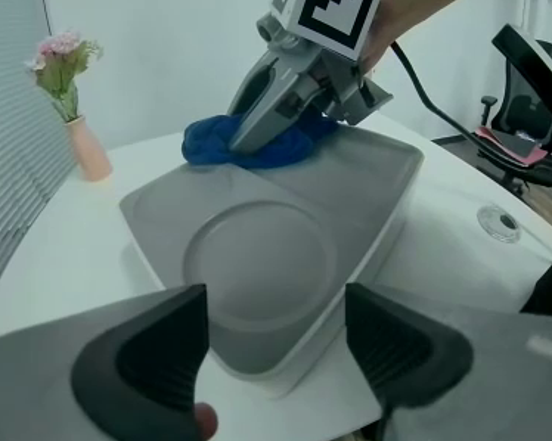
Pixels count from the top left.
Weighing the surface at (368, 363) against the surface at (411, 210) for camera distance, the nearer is the surface at (368, 363).
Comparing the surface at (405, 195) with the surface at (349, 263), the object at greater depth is the surface at (405, 195).
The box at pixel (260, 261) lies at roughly 0.134m from the camera.
